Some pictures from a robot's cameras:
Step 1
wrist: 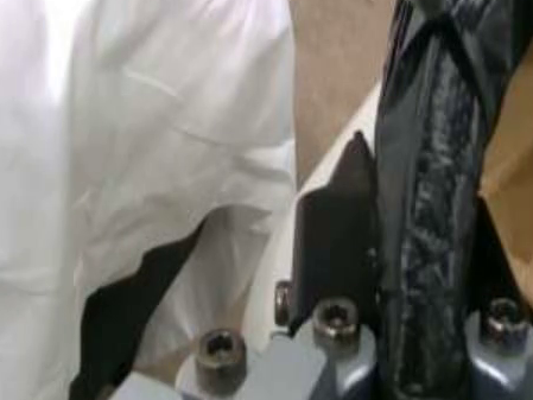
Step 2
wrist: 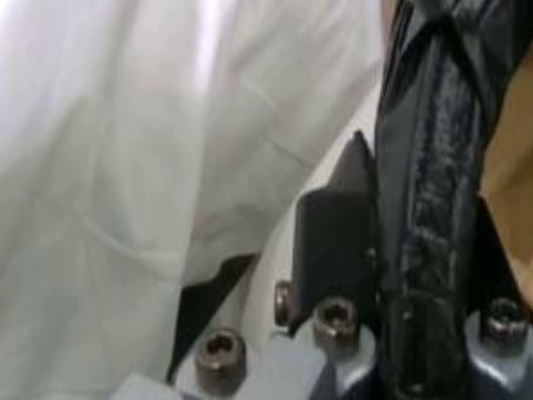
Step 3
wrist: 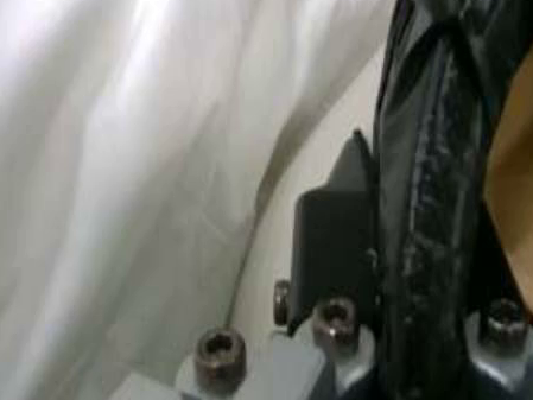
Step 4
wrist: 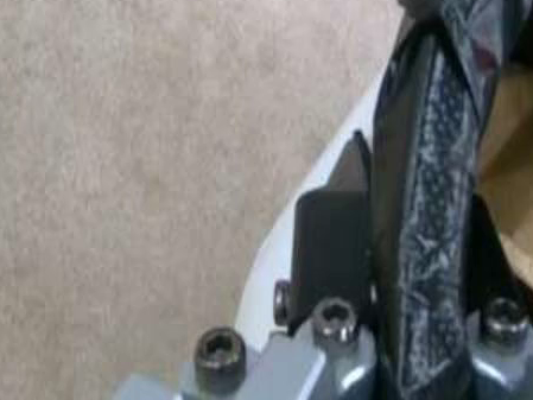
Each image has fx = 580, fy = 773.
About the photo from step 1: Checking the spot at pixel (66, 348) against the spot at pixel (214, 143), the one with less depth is the spot at pixel (66, 348).
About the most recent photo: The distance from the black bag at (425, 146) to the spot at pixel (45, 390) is 48 cm.
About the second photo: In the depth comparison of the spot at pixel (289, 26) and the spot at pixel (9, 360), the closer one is the spot at pixel (9, 360).
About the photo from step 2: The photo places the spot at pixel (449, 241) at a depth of 10 cm.
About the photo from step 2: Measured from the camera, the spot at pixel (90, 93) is 18 cm away.
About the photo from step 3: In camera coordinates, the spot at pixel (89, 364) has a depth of 21 cm.
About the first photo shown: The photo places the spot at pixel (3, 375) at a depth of 24 cm.
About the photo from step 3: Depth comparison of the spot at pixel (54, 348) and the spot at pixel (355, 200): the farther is the spot at pixel (54, 348).
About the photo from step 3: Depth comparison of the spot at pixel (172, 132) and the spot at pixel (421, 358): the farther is the spot at pixel (172, 132).
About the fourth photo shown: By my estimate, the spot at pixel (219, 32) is 70 cm from the camera.
